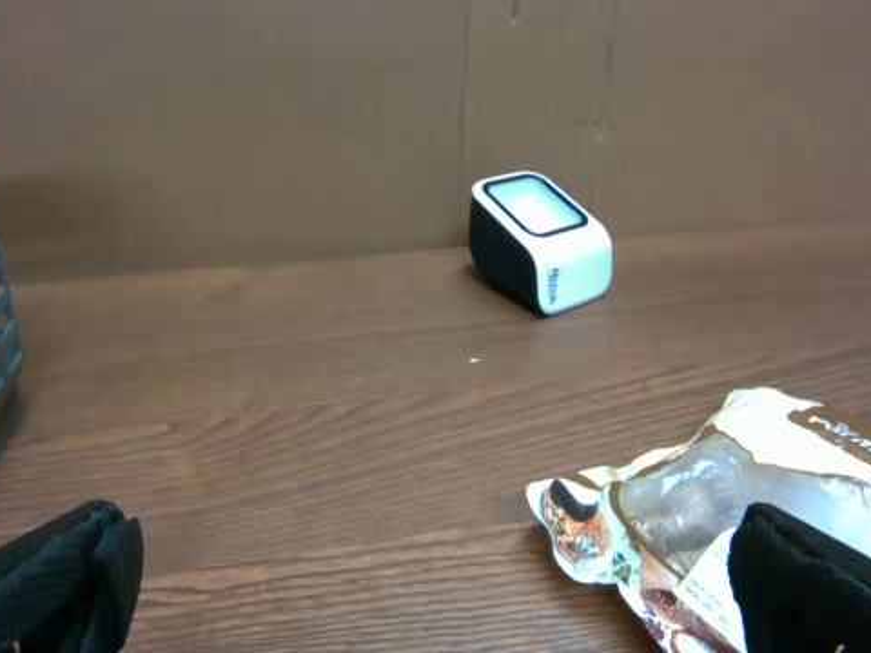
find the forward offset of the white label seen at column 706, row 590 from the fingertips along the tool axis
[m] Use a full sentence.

Depth-wise, along the approach, the white label seen at column 706, row 590 lies in front of the fingers by 0.099 meters.

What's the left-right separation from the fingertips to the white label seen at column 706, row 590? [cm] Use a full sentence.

I need to move sideways to line up with the white label seen at column 706, row 590, and the move is 12.0 centimeters to the right.

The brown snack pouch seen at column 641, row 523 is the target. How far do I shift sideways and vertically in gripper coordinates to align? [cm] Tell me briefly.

Move 10.6 centimeters to the right and 13.0 centimeters down.

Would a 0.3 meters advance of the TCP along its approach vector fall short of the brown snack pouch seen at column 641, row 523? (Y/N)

N

